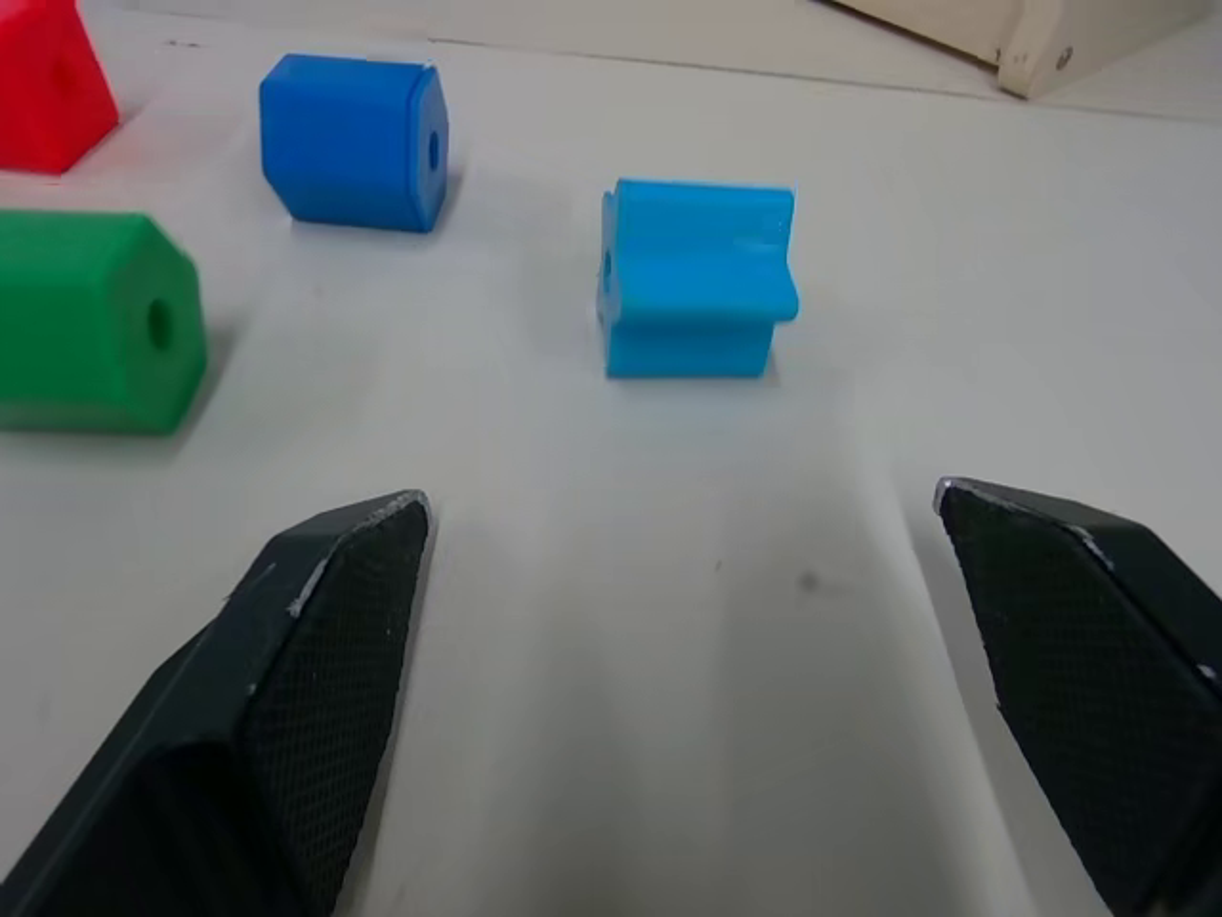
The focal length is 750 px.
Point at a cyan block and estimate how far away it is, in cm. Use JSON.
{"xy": [697, 279], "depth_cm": 12.5}
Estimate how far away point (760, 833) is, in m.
0.086
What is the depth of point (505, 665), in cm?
9.7
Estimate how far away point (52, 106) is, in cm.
16.3
